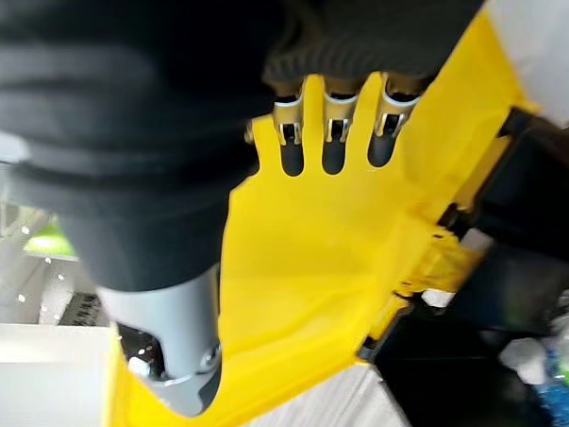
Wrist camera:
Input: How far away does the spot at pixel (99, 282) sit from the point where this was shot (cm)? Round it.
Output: 7
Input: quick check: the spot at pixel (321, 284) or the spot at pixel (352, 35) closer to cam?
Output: spot at pixel (352, 35)
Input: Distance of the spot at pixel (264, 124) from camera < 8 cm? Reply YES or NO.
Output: NO
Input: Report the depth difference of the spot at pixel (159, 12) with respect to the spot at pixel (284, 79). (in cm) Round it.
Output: -4
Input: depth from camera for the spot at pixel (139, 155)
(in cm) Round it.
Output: 5
